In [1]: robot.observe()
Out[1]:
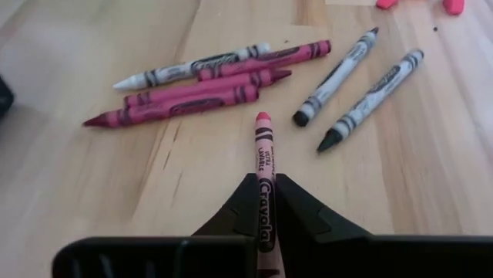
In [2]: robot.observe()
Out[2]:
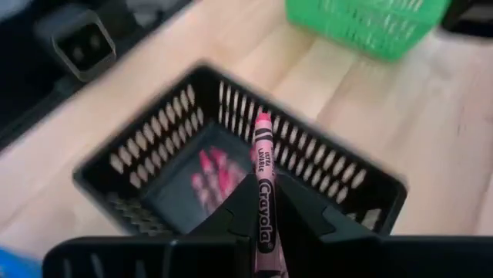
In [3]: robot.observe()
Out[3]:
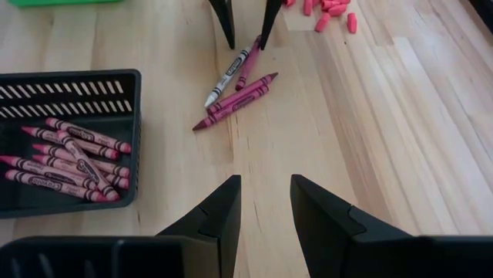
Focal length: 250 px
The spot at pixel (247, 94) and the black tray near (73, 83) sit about 16 centimeters from each other.
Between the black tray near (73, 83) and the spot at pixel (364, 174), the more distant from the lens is the spot at pixel (364, 174).
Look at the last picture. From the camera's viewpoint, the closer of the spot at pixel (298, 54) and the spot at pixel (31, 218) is the spot at pixel (31, 218).
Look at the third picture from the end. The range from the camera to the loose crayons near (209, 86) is 13 centimeters.
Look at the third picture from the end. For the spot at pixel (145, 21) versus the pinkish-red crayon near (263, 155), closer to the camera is the pinkish-red crayon near (263, 155).
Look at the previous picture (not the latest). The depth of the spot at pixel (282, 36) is 27 centimeters.
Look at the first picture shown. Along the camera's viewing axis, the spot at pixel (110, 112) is 13 centimeters out.
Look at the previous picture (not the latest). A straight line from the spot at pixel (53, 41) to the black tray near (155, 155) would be 12 centimeters long.
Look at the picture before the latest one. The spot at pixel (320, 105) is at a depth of 23 centimeters.
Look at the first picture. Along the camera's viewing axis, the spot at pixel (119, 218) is 11 centimeters out.
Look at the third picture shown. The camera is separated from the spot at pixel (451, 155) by 26 centimeters.
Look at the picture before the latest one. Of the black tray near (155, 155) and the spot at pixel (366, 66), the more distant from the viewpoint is the spot at pixel (366, 66).
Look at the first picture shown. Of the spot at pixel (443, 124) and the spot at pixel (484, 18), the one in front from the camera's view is the spot at pixel (443, 124).
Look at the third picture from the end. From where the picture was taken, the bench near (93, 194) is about 11 centimeters away.
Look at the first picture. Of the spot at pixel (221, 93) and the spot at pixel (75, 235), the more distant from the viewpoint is the spot at pixel (221, 93).
